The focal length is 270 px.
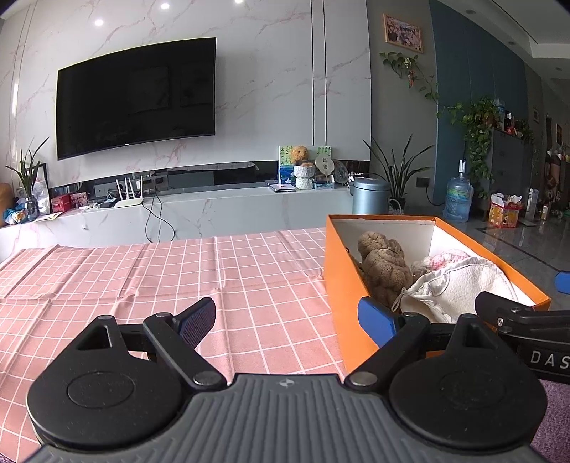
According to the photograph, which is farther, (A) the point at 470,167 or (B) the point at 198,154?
(A) the point at 470,167

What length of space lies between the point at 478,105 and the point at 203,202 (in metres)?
2.659

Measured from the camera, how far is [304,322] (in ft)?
1.136

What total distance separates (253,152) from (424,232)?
153.2 centimetres

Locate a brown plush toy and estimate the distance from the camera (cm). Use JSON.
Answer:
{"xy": [383, 265], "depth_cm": 28.1}

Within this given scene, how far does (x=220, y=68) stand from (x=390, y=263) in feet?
5.872

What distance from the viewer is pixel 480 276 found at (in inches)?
10.08

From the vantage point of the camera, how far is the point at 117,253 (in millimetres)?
564

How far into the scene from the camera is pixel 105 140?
1.386 metres

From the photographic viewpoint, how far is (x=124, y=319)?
33.8cm

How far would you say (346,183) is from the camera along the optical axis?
6.150 feet

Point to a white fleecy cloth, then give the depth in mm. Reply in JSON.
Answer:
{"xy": [459, 289], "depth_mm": 254}

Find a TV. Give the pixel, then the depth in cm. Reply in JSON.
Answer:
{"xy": [135, 95], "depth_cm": 134.1}

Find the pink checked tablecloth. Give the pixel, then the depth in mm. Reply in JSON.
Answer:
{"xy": [142, 278], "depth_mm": 458}

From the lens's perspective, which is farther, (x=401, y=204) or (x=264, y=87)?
(x=401, y=204)

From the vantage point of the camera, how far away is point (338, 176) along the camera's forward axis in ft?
6.174

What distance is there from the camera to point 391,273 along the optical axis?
275 mm

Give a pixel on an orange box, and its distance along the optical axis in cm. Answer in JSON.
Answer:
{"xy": [343, 281], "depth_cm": 29.4}

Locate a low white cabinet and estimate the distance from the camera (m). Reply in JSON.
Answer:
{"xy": [200, 210], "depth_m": 1.565}

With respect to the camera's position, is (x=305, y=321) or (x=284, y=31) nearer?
(x=305, y=321)

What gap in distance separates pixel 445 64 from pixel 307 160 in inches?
70.22

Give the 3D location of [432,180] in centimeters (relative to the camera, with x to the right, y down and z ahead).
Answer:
(138.8, -54.7, 219.9)

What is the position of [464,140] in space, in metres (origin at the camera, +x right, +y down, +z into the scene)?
(1.798, -0.984, 2.107)
